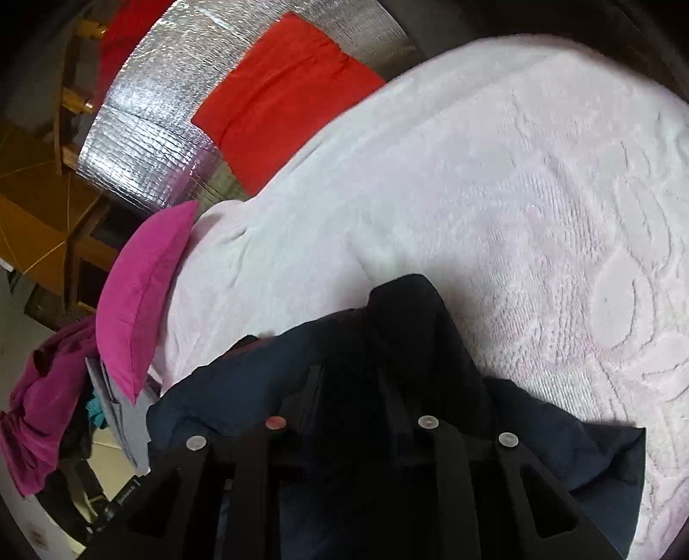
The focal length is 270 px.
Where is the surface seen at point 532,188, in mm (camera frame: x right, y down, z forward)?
(109, -68, 117)

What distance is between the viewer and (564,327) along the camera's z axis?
88mm

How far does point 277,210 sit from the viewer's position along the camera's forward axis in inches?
13.67

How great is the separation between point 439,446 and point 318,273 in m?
0.183

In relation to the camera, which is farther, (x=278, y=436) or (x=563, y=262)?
(x=563, y=262)

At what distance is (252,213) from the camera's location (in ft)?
1.361

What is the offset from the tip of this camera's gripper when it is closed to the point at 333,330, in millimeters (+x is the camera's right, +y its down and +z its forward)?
(-9, -23, 10)

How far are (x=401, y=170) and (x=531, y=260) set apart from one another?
137 millimetres

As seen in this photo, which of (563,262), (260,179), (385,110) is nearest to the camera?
(563,262)

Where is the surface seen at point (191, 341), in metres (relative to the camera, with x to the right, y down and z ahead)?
(-0.288, 0.070, 0.425)

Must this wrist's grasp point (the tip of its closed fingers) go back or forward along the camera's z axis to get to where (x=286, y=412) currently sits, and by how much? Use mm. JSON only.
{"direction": "back", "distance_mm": 41}

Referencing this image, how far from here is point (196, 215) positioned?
37.0 centimetres

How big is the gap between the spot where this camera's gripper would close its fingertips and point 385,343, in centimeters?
2.6

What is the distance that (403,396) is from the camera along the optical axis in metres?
0.095

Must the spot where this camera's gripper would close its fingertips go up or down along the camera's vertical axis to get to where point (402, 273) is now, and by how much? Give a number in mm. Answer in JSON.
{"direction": "up", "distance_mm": 55}

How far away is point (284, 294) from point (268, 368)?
4.52 inches

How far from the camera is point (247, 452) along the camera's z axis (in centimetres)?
6.4

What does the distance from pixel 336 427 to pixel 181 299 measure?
42.2cm

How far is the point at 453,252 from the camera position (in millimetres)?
141

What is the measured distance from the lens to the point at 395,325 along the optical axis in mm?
121

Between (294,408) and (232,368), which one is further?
(232,368)

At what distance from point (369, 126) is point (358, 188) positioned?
124 mm

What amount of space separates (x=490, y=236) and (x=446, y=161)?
0.082 m

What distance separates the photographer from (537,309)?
9.9cm

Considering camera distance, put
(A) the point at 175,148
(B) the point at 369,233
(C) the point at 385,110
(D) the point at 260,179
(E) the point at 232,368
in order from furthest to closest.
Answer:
(A) the point at 175,148 → (D) the point at 260,179 → (C) the point at 385,110 → (B) the point at 369,233 → (E) the point at 232,368

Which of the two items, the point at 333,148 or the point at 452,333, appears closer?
the point at 452,333

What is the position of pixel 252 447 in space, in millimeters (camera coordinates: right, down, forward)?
(-28, 42, 66)
